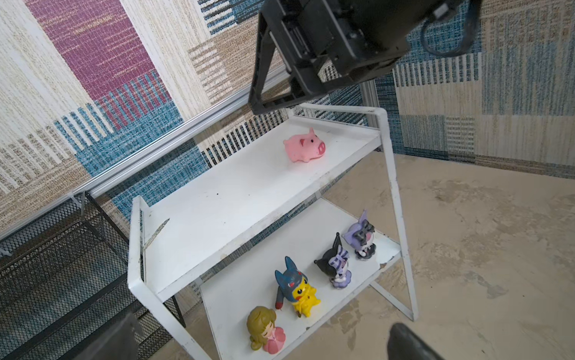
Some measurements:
- How far is the surface at (283, 147) located from the surface at (496, 280) (cm)? Leave out the unit.
= 42.4
- How far is the surface at (294, 74) located from the surface at (191, 10) (cm)? Leave out the unit.
= 48.2
- How far is the surface at (227, 233) located from the surface at (247, 12) (cm)? Leave out the unit.
= 53.8
- Is the surface at (191, 10) nearer to the point the photo was taken from than the surface at (227, 233)? Answer yes or no.
= no
- In this picture, how far from the camera is the surface at (283, 147) (cm)? Leave out the unit.
= 36.5
- Depth of the surface at (496, 280) from the viewer (cm)? Leave out the unit.
= 46.9
